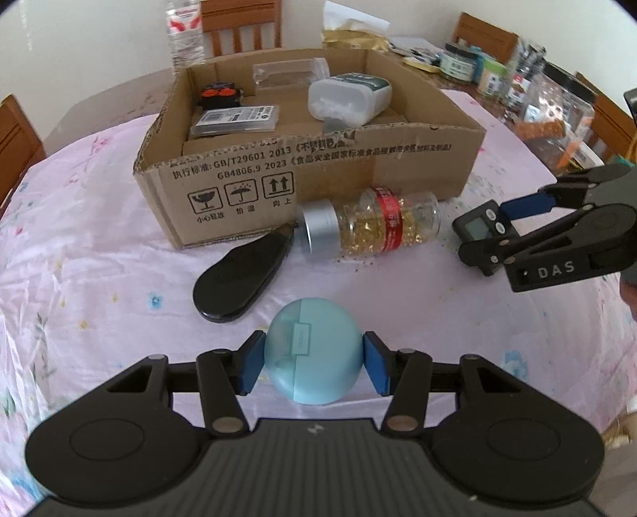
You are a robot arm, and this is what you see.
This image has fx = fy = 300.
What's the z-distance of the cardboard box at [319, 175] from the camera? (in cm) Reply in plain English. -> Approximately 18.5 centimetres.
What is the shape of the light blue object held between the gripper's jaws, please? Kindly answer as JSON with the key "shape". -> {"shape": "round"}
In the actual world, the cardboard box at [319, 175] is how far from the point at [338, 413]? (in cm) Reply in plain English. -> Roughly 14.4 centimetres.
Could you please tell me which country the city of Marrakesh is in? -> Marrakesh is in Morocco.
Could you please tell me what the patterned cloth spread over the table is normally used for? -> It is normally used to cover and protect a table.
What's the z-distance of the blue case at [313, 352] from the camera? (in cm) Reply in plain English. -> About 13.6 centimetres.
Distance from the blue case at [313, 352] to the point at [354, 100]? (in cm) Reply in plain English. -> Roughly 23.3 centimetres.
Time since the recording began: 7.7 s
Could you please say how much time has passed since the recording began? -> 7.7 seconds have passed since the recording began.
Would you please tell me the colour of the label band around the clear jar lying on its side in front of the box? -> Red
